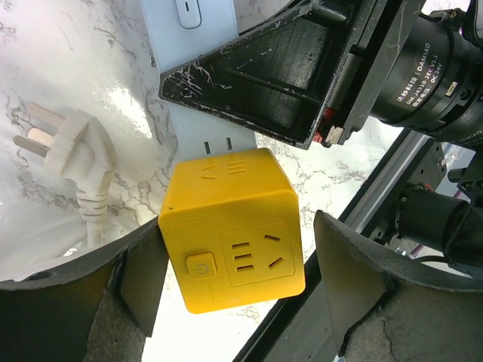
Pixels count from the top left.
(1) Which way must the camera pan, left or right, for the white plug to arrive at the middle of the frame?
[A] right [B] left
Solution: B
(2) If the robot pushed the white plug sideways toward the yellow cube adapter, would it push to the right or left, as seen by the camera?
[A] left [B] right
Solution: B
